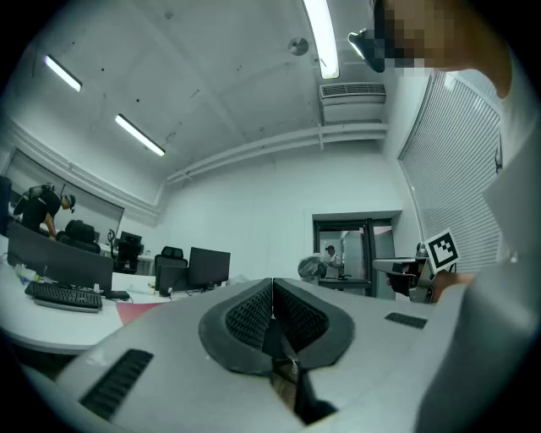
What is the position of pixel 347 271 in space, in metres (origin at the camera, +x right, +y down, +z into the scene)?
(1.045, 0.776, 1.519)

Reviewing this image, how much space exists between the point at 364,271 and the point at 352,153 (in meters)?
1.766

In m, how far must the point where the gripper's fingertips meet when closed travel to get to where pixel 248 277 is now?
1.725

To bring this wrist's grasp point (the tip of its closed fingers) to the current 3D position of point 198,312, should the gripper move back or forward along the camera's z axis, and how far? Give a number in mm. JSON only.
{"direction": "back", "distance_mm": 56}

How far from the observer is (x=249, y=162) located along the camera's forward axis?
243.3 centimetres

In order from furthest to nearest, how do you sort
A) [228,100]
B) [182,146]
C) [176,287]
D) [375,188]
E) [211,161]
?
1. [182,146]
2. [211,161]
3. [228,100]
4. [375,188]
5. [176,287]

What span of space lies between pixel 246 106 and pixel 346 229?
2.537 metres

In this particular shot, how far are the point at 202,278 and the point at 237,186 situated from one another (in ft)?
5.505

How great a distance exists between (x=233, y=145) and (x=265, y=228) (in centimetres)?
198.9

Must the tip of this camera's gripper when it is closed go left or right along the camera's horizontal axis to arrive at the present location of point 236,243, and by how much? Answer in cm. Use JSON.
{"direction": "left", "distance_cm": 54.1}

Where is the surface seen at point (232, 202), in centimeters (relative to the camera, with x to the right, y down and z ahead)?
(-69.9, -23.6, 221.0)

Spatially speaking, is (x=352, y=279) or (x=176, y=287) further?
(x=352, y=279)

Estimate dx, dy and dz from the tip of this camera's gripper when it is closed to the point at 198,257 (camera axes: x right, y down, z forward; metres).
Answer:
(-0.717, 0.355, 0.997)

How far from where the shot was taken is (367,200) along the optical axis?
4.585 ft

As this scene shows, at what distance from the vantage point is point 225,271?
145.7 cm

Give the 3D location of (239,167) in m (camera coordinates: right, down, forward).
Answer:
(-0.652, -1.010, 2.499)

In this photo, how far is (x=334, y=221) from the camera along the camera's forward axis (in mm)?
1704

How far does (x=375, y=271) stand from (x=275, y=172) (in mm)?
2077

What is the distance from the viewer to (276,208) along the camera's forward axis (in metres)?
1.833

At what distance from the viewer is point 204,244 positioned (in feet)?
6.913

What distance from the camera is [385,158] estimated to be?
1471 millimetres

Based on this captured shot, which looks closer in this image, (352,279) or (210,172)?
(352,279)

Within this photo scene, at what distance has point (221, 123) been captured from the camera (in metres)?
2.026

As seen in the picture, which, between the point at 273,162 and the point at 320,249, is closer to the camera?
the point at 320,249

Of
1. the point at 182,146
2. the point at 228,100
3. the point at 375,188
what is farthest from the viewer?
the point at 182,146

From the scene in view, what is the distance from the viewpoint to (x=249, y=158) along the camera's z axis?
2484mm

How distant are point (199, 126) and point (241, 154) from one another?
3.677 feet
